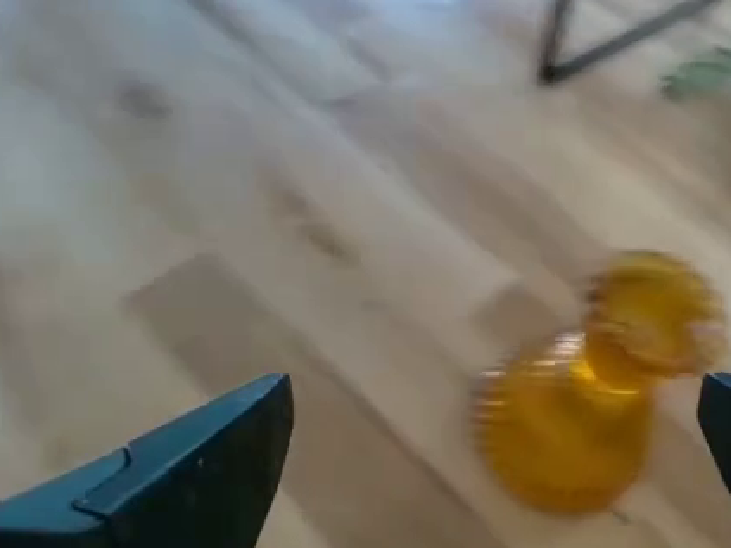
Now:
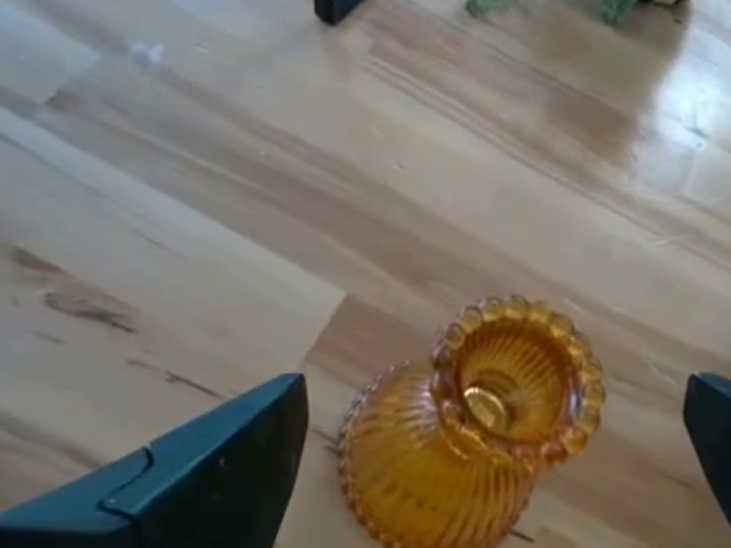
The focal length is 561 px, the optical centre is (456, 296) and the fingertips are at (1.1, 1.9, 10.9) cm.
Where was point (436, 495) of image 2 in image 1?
[550, 437]
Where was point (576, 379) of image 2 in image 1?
[704, 324]
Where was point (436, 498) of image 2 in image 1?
[549, 441]
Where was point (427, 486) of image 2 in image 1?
[543, 427]
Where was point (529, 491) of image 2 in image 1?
[636, 471]
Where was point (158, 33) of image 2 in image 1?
[419, 74]
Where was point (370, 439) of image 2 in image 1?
[503, 383]
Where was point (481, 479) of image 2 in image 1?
[597, 425]
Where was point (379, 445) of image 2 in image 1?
[508, 388]
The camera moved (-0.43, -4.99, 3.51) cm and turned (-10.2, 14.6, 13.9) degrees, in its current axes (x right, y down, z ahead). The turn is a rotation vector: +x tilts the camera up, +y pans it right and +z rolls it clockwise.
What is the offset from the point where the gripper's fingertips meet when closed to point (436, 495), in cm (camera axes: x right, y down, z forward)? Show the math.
In image 1: (550, 437)
Lens distortion: small
Without the rotation = (550, 437) rotated by (10.2, -14.6, -13.9) degrees = (425, 325)
Parallax in y = 325 - 495 = -170 px
Pixels from centre = 325 - 296 = 29 px
Depth = (focal length * move down - pixels from centre * move ahead) / parallax = (561 * (-4.99) - 29 * 3.51) / (-170) = (-2799.39 - 101.79) / (-170) = -2901.18 / (-170) = 17.1 cm
Right of the camera = (x - centre x) * depth / focal length = (436 - 456) * 17.1 / 561 = -0.6 cm
Down from the camera = (y - centre y) * depth / focal length = (495 - 296) * 17.1 / 561 = 6.1 cm
Offset = (right, down, depth) - fingertips = (-0.6, 6.1, 17.1) - (1.1, 1.9, 10.9) = (-1.7, 4.2, 6.2) cm
Between the fingers? no
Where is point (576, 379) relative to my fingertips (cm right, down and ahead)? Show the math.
In image 1: (704, 324)
Lens distortion: small
Without the rotation = (704, 324) rotated by (10.2, -14.6, -13.9) degrees = (538, 185)
Parallax in y = 185 - 379 = -194 px
Pixels from centre = 185 - 296 = -111 px
Depth = (focal length * move down - pixels from centre * move ahead) / parallax = (561 * (-4.99) - (-111) * 3.51) / (-194) = (-2799.39 - (-389.61)) / (-194) = -2409.78 / (-194) = 12.4 cm
Right of the camera = (x - centre x) * depth / focal length = (576 - 456) * 12.4 / 561 = 2.7 cm
Down from the camera = (y - centre y) * depth / focal length = (379 - 296) * 12.4 / 561 = 1.8 cm
Offset = (right, down, depth) - fingertips = (2.7, 1.8, 12.4) - (1.1, 1.9, 10.9) = (1.6, -0.1, 1.5) cm
Between the fingers? maybe
